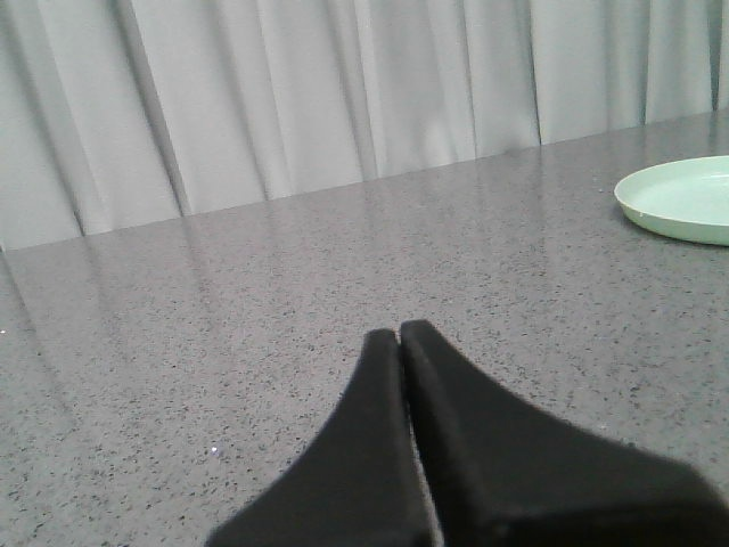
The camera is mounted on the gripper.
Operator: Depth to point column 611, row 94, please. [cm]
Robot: approx. 75.3 centimetres
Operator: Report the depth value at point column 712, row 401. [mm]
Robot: approx. 256 millimetres
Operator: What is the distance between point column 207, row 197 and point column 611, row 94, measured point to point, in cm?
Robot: approx. 55.0 centimetres
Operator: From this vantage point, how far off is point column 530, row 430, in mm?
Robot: approx. 69 millimetres
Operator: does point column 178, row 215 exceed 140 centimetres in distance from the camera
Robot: no
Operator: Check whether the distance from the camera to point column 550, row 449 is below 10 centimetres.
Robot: yes
